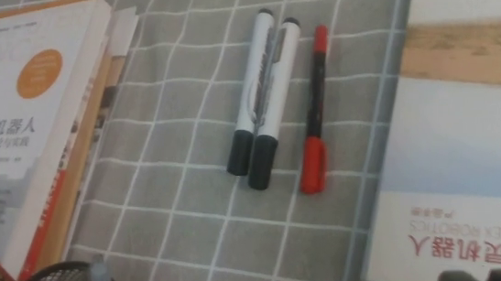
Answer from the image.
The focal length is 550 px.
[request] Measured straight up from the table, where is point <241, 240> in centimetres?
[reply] 0.0 cm.
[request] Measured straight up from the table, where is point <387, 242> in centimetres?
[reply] 1.8 cm.
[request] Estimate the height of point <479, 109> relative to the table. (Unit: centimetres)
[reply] 1.6 cm.
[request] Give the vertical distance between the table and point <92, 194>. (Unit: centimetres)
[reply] 0.0 cm.
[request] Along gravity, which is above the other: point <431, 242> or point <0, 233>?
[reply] Point <0, 233>.
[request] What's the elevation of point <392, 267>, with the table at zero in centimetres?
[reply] 1.8 cm.
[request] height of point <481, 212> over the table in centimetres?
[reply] 1.7 cm.
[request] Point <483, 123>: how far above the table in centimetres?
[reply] 1.7 cm.
